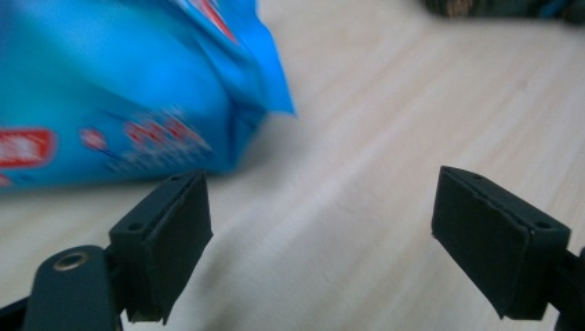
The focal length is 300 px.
Question: Who's farther from the camera here, the surface at 156,80 or the surface at 534,148?
A. the surface at 156,80
B. the surface at 534,148
Answer: B.

Question: Where along the depth axis is the surface at 496,93, counting from the camera?
A. 179 mm
B. 98 mm
Answer: A.

Question: please estimate depth for the surface at 134,311
A. 62 mm
B. 111 mm
Answer: A.

